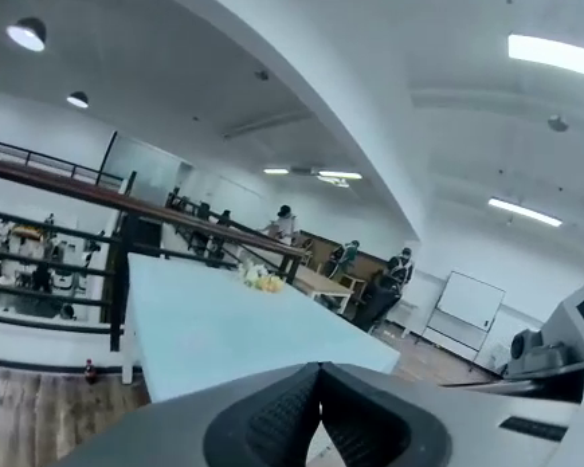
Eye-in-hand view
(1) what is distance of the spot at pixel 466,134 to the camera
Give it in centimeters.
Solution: I'd say 222.4 centimeters.
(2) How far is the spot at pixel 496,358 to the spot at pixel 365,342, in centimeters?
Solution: Estimated: 393.6 centimeters.
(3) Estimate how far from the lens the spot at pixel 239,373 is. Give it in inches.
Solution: The spot at pixel 239,373 sits about 16.2 inches away.
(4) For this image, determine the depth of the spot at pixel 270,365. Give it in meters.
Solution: Close to 0.482 meters.
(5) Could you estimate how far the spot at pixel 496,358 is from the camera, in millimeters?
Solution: I'd say 2155 millimeters.
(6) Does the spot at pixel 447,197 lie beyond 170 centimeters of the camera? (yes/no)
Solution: yes
